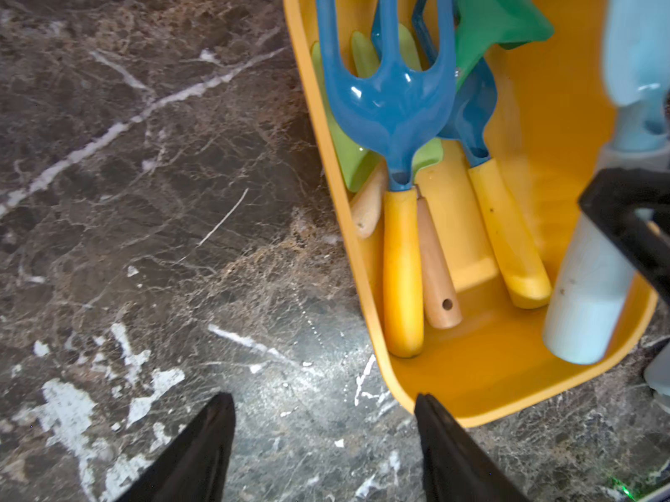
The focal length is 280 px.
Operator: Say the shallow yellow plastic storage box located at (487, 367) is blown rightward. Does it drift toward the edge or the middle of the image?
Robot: the edge
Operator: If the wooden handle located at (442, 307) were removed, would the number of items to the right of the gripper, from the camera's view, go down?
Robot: yes
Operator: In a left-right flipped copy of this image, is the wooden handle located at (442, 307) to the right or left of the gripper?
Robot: left
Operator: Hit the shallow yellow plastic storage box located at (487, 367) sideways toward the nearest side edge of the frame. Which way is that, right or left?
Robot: right
